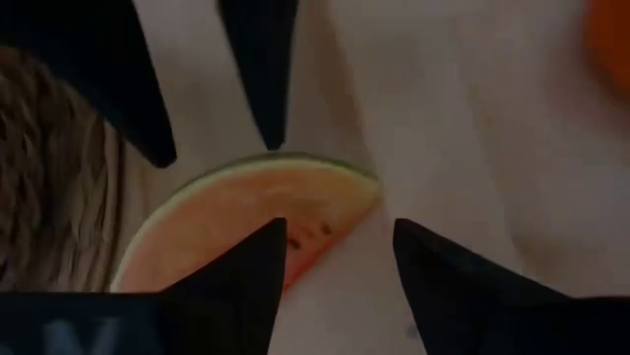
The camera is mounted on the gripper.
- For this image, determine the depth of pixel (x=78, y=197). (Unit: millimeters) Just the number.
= 193
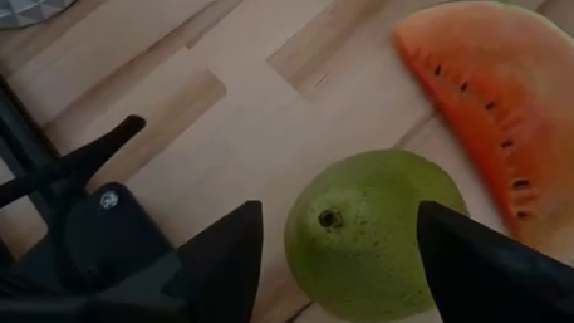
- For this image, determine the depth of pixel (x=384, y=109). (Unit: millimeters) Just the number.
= 231
